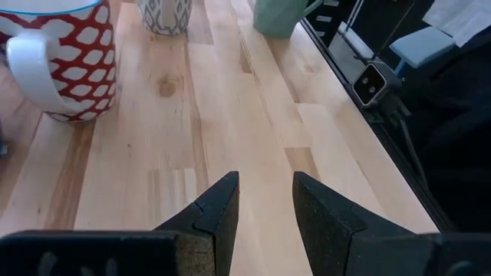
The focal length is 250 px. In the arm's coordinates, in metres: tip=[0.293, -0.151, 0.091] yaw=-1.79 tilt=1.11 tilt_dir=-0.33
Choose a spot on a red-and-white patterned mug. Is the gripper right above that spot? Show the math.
Red-and-white patterned mug: at (57, 41)
Spot straight below the gripper: (231, 257)
Offset right in the picture ~ -0.134 m
Offset up in the picture ~ 0.094 m
Picture right, in the arm's axes = (cos(yaw), sin(yaw)) = (cos(-1.79), sin(-1.79)) = (-0.217, -0.976)
Picture up, in the arm's axes = (-sin(yaw), cos(yaw)) = (0.976, -0.217)
Move = offset right * picture right + offset up * picture up = -0.134 * (-0.217, -0.976) + 0.094 * (0.976, -0.217) = (0.121, 0.110) m
Target = tip + move = (0.293, -0.151) + (0.121, 0.110) = (0.414, -0.041) m
Length of the move = sqrt(0.121**2 + 0.110**2) = 0.164 m
Lined up (within 0.02 m)? 0.164 >= 0.02, so no
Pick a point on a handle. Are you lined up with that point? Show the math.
Handle: at (28, 49)
Spot straight below the gripper: (231, 257)
Offset right in the picture ~ -0.138 m
Offset up in the picture ~ 0.074 m
Picture right, in the arm's axes = (cos(yaw), sin(yaw)) = (cos(-1.79), sin(-1.79)) = (-0.217, -0.976)
Picture up, in the arm's axes = (-sin(yaw), cos(yaw)) = (0.976, -0.217)
Move = offset right * picture right + offset up * picture up = -0.138 * (-0.217, -0.976) + 0.074 * (0.976, -0.217) = (0.102, 0.119) m
Target = tip + move = (0.293, -0.151) + (0.102, 0.119) = (0.395, -0.032) m
Length of the move = sqrt(0.102**2 + 0.119**2) = 0.157 m
Lined up (within 0.02 m)? 0.157 >= 0.02, so no
